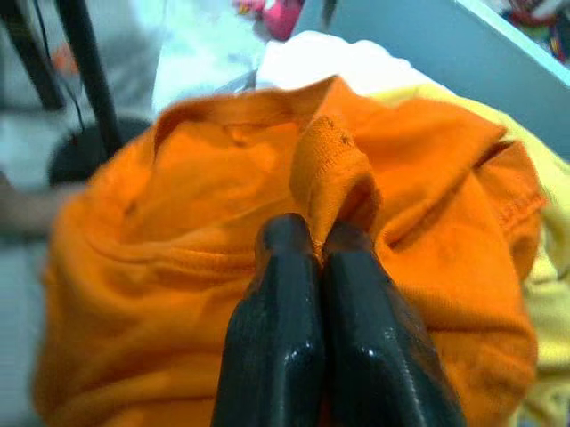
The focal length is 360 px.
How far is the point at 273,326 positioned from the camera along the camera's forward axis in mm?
60

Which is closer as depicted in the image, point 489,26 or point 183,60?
point 489,26

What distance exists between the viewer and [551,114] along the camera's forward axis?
0.314 m

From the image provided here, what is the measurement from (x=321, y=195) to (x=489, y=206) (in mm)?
68

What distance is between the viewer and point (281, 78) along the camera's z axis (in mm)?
248

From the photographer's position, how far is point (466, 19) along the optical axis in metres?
0.315

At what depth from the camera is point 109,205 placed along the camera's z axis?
0.157m

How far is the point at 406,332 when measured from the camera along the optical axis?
6.1 cm

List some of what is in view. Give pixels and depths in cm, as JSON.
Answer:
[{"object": "orange shirt", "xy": [223, 231], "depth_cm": 12.5}]

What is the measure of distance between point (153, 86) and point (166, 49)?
14.4cm

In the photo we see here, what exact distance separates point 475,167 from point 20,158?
973 mm

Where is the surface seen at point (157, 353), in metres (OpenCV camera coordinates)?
(-0.039, 0.042, 0.109)

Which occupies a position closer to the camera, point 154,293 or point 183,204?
point 154,293

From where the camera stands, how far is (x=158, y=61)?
3.315 feet

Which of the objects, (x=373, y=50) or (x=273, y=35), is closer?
(x=373, y=50)

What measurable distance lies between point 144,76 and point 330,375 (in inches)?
42.37

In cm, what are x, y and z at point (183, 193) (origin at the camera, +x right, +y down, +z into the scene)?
(-4.3, -0.8, 15.2)

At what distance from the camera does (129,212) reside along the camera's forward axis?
0.516 feet
